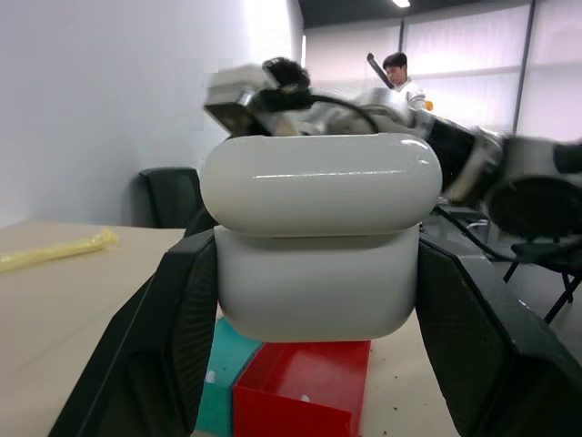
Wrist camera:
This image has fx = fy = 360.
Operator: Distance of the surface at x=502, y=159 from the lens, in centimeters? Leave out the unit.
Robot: 28.1
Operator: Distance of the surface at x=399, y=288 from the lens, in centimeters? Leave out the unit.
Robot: 8.5
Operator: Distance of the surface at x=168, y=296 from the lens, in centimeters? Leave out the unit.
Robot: 6.7
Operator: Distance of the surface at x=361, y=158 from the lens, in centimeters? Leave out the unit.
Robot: 7.8
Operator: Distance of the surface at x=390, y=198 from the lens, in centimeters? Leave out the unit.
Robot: 7.6
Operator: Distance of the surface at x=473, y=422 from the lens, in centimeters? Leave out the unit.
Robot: 6.6
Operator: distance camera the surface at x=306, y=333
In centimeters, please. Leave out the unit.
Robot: 8.9
